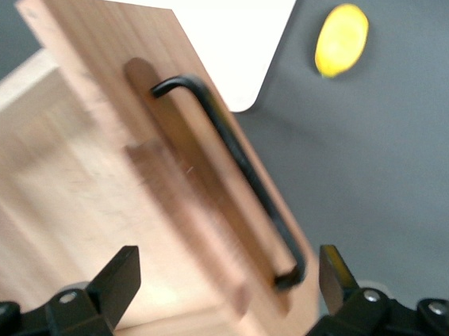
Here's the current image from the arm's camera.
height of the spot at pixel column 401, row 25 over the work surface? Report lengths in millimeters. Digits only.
0

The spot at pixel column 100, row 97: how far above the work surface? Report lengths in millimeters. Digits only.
304

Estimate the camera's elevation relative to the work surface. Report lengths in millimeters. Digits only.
434

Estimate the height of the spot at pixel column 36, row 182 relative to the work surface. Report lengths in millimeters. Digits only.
212

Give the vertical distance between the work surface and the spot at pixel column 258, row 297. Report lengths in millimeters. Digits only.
288

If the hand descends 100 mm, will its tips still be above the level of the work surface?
Yes.

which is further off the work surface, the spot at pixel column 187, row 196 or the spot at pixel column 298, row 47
spot at pixel column 187, row 196

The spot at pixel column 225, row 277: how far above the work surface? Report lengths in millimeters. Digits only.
296

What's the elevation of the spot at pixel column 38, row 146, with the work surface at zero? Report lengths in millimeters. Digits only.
214

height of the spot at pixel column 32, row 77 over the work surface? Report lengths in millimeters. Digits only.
283

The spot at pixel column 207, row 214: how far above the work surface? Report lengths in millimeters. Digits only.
286

